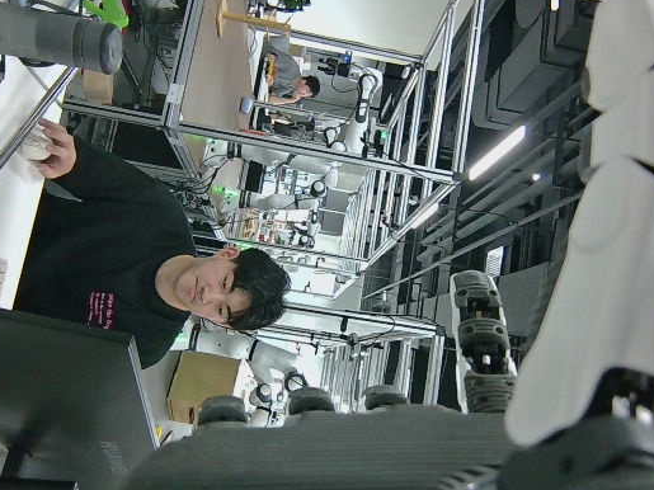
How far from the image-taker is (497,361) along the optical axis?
21.1 centimetres

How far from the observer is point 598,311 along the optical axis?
10.0cm

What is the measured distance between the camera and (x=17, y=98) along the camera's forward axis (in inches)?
43.55

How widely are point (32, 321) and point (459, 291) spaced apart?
425 mm

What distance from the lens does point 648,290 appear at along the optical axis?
0.317ft

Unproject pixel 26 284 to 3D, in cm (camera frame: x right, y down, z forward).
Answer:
(-67.5, 9.0, 134.3)

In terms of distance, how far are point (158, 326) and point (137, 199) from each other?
1.015 ft

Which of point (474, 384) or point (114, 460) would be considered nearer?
point (474, 384)

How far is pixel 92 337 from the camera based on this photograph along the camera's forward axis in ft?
1.720

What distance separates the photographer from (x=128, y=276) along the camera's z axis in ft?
4.521

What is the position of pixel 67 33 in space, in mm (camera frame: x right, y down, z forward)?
(-370, -303, 864)

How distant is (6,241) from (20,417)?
593 millimetres

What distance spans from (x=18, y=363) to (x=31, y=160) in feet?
2.379

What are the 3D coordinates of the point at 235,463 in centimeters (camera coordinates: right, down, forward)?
(-1.7, 4.1, 10.9)

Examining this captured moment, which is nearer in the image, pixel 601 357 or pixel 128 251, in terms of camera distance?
pixel 601 357

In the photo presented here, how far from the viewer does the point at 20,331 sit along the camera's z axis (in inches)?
20.98

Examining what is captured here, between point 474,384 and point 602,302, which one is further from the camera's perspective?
point 474,384

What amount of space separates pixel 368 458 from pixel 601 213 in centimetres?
6.4

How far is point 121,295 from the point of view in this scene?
1.377 metres

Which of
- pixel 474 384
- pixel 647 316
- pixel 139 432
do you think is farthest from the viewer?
pixel 139 432

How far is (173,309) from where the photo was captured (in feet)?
4.716

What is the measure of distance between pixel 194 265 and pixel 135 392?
0.806 metres

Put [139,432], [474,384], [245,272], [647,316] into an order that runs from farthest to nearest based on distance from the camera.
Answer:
[245,272]
[139,432]
[474,384]
[647,316]
